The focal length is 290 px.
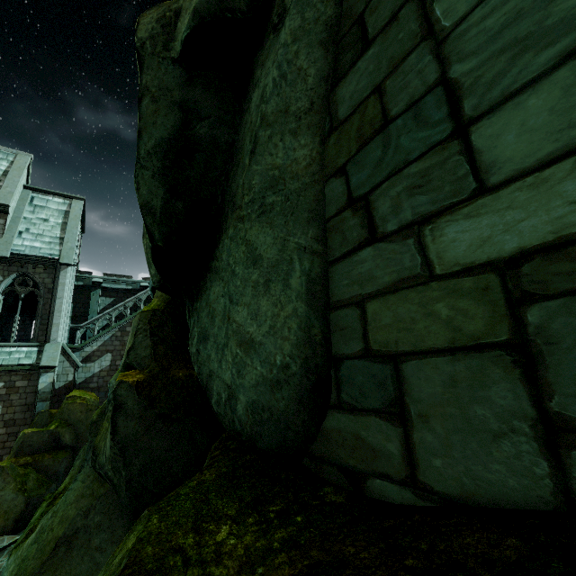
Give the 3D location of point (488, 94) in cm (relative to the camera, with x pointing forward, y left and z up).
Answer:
(171, -119, 115)

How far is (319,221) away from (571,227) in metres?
1.89

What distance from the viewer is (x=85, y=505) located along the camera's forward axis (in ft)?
19.3

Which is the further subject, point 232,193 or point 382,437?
point 232,193

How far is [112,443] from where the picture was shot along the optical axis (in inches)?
203

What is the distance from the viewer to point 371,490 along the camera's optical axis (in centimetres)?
213

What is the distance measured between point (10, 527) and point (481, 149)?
1674cm

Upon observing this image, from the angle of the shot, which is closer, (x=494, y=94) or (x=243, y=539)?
(x=494, y=94)

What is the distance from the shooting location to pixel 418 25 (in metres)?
2.16

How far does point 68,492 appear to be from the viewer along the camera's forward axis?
249 inches

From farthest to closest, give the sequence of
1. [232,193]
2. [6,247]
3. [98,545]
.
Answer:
[6,247] > [98,545] > [232,193]

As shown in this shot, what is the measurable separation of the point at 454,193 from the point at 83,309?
84.5 feet

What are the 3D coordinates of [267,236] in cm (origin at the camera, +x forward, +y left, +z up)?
(336, 24, 60)

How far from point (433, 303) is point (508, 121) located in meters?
1.10

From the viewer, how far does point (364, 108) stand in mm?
2549

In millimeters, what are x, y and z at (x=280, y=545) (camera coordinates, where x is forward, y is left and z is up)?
(1838, 49, -1645)

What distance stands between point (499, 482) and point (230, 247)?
3.42m

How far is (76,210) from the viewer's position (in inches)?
851

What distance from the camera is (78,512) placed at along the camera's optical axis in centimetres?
585

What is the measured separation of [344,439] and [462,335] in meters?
1.32

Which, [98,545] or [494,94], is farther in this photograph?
[98,545]

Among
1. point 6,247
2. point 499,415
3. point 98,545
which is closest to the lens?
point 499,415

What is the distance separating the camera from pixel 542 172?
4.81 ft
